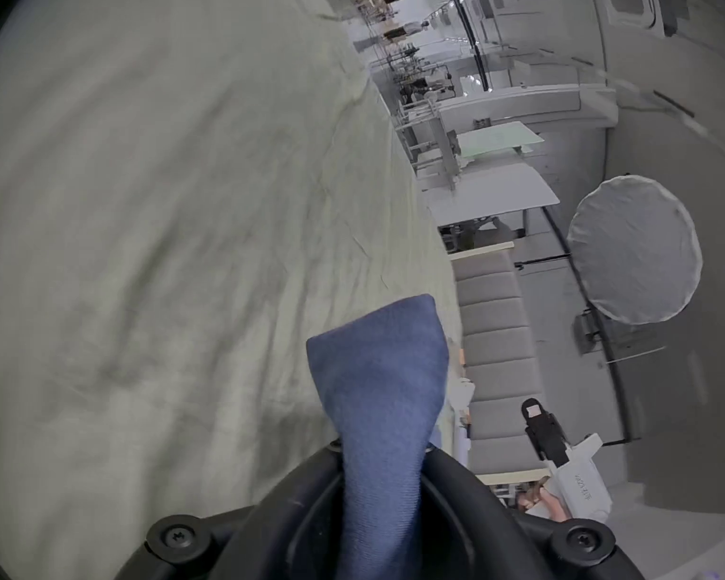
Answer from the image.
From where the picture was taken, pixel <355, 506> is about 0.065 meters away.
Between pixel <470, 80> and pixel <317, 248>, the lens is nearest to pixel <317, 248>.
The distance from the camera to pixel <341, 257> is 0.321 meters.
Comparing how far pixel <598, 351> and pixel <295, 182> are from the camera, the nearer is pixel <295, 182>.
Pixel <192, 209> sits 0.148 meters from the camera.
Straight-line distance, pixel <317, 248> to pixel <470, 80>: 7.618 meters.
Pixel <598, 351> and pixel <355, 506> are 7.346 meters apart.
